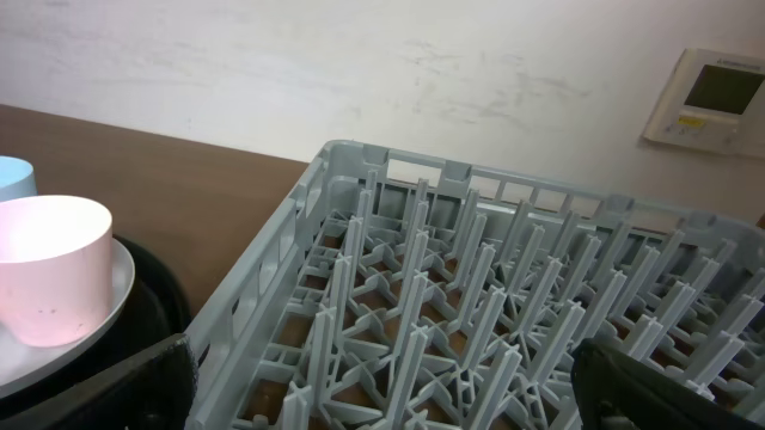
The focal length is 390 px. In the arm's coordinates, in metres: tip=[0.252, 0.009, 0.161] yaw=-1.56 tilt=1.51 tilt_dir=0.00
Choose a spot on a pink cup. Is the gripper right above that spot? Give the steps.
Pink cup: at (54, 226)
Going straight down, the gripper lands: below the picture
Offset right in the picture ≈ -0.220 m
Offset up in the picture ≈ 0.167 m
Picture right, in the arm's axes = (cos(yaw), sin(yaw)) = (cos(-1.56), sin(-1.56)) = (0.011, -1.000)
Picture up, in the arm's axes = (-sin(yaw), cos(yaw)) = (1.000, 0.011)
Move = offset right × picture right + offset up × picture up = -0.220 × (0.011, -1.000) + 0.167 × (1.000, 0.011) = (0.165, 0.222) m
Goal = tip + move = (0.252, 0.009) + (0.165, 0.222) = (0.417, 0.231) m
Distance to move = √(0.165² + 0.222²) = 0.277 m
Lined up (within 0.02 m)? 0.277 ≥ 0.02, so no
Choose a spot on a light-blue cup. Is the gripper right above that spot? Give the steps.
Light-blue cup: at (19, 189)
Going straight down, the gripper lands: below the picture
Offset right in the picture ≈ -0.253 m
Offset up in the picture ≈ 0.185 m
Picture right, in the arm's axes = (cos(yaw), sin(yaw)) = (cos(-1.56), sin(-1.56)) = (0.011, -1.000)
Picture up, in the arm's axes = (-sin(yaw), cos(yaw)) = (1.000, 0.011)
Move = offset right × picture right + offset up × picture up = -0.253 × (0.011, -1.000) + 0.185 × (1.000, 0.011) = (0.182, 0.255) m
Goal = tip + move = (0.252, 0.009) + (0.182, 0.255) = (0.434, 0.264) m
Distance to move = √(0.182² + 0.255²) = 0.313 m
Lined up (within 0.02 m)? 0.313 ≥ 0.02, so no
